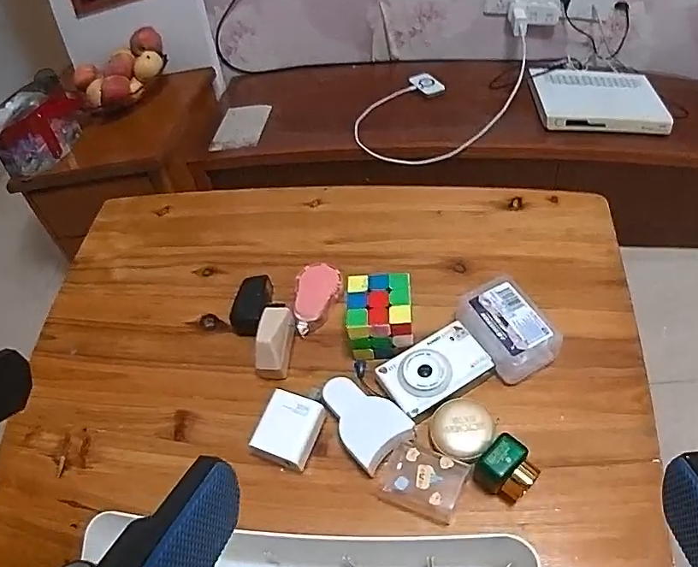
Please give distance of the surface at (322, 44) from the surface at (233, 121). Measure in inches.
Estimated: 12.7 inches.
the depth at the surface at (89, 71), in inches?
Maybe 44.9 inches.
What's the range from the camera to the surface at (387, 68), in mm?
About 1320 millimetres.
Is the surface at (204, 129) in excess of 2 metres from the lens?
No.
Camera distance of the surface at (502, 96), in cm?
It's roughly 117.5 centimetres from the lens.
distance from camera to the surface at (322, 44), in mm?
The depth is 1322 millimetres.
